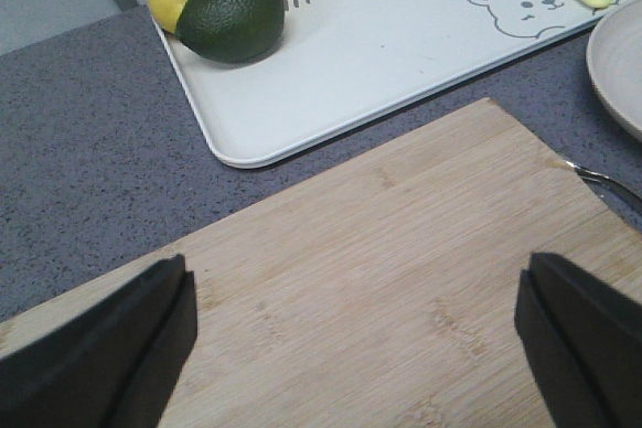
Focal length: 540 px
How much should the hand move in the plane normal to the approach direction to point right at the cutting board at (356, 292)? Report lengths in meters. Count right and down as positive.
[0.004, 0.087]
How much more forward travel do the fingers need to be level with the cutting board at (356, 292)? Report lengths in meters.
0.142
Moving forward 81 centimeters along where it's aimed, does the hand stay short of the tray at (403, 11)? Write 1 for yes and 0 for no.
0
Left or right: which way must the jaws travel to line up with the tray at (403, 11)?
right
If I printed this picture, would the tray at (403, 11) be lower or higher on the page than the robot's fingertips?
higher
